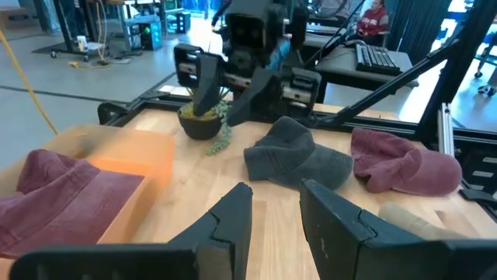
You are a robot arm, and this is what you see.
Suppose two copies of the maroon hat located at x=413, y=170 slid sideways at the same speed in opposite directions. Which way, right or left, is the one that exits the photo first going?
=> right
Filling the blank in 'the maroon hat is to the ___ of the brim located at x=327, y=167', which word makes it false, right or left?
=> left
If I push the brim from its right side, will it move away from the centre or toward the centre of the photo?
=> toward the centre
